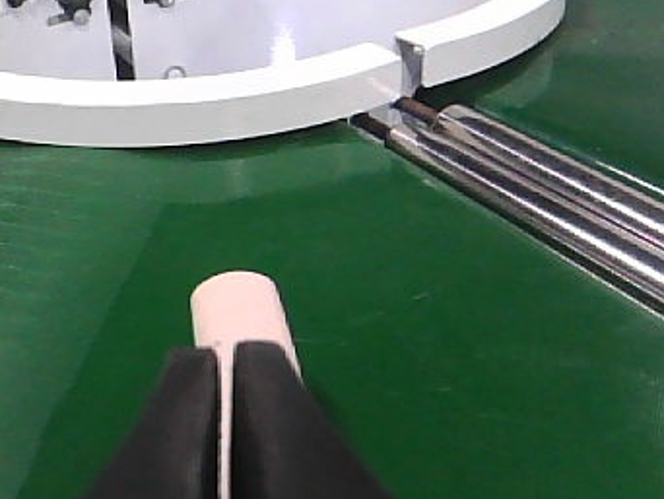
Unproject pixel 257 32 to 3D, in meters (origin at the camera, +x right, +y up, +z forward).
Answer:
(-0.088, 0.263, 1.144)

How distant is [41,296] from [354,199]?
19.5 cm

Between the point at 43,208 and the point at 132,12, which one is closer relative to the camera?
the point at 43,208

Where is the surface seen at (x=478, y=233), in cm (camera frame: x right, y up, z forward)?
(8.2, 0.9, 55.3)

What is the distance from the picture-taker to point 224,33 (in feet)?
3.77

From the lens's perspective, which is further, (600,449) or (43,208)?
(43,208)

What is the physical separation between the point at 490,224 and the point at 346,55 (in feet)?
0.59

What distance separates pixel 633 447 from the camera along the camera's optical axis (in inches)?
16.43

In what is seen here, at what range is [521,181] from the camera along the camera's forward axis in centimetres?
60.5

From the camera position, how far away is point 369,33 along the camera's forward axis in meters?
1.09

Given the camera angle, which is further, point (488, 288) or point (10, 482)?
point (488, 288)

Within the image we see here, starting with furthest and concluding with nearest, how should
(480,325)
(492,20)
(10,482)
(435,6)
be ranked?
(435,6) > (492,20) > (480,325) > (10,482)

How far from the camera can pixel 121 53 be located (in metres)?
1.11

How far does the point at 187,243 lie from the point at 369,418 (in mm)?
167

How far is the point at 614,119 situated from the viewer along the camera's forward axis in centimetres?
68.2

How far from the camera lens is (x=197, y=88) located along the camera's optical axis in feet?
2.06

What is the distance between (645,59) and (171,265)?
439mm

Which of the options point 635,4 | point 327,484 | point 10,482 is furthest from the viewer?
point 635,4

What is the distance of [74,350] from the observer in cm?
46.1

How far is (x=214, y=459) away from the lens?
0.353 ft

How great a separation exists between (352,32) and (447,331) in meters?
0.69

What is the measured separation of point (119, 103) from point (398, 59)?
0.20 m

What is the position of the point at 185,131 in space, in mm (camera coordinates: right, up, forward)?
(-95, 78, 623)
